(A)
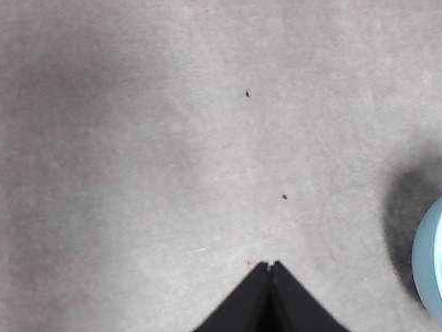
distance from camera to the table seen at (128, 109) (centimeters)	31
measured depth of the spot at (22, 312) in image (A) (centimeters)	28
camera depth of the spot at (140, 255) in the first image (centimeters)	30
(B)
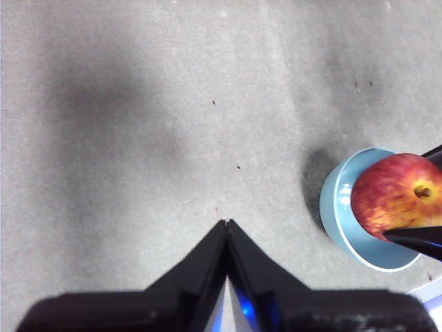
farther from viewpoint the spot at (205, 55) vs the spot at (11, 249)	spot at (205, 55)
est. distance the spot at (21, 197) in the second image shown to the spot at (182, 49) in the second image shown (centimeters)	20
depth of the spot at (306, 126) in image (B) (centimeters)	36
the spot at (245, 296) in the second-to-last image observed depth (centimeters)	11
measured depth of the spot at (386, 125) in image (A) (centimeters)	36
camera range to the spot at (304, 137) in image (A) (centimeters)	34
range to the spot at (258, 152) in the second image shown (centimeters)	34
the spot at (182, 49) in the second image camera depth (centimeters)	33
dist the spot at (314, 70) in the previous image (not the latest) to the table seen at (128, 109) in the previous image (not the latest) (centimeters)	13
